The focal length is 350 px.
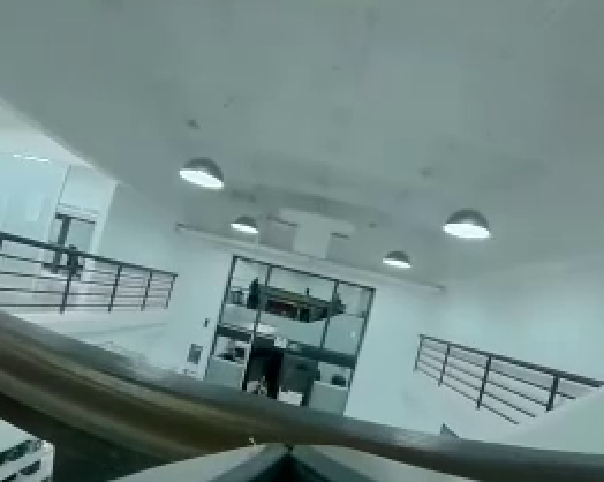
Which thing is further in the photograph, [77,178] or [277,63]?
[77,178]

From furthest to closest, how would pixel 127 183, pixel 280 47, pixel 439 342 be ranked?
pixel 439 342
pixel 127 183
pixel 280 47

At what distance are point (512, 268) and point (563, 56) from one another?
3202 mm

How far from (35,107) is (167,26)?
161.9cm

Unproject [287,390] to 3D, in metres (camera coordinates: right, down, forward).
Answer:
(-0.332, 3.515, 7.689)

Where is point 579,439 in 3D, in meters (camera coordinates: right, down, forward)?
(1.685, 1.138, 1.581)

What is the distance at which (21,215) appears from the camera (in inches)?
188.57

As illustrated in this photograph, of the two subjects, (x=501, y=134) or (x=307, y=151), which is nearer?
(x=501, y=134)

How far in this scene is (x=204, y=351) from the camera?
7.577 m

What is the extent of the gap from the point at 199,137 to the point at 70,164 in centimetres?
220.1

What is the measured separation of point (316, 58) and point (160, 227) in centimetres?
490.8

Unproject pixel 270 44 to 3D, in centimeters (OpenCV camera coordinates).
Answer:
(-31.2, -209.6, 349.2)

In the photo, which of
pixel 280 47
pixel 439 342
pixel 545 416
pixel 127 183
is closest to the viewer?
pixel 545 416

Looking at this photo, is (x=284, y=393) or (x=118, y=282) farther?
(x=284, y=393)

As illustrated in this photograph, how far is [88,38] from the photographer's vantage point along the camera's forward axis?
122.17 inches

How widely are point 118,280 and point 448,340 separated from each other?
615.8 cm

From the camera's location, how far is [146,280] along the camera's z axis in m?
6.575

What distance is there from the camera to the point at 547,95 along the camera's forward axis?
3031 mm

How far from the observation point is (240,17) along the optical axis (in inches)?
124.99

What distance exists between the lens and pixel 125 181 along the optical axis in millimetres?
5014

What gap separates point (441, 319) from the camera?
278.09 inches

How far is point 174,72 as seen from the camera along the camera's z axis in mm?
4098

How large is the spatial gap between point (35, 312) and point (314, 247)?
4466 millimetres
